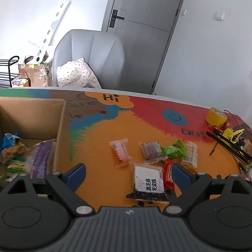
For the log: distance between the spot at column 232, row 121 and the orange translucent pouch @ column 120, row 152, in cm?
62.2 cm
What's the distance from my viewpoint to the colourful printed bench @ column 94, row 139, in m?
0.334 m
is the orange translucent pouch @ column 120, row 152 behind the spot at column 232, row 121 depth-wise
no
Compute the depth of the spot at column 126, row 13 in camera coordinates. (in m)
1.439 m
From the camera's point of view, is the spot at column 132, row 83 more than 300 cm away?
no
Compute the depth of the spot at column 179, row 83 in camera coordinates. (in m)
1.490 m
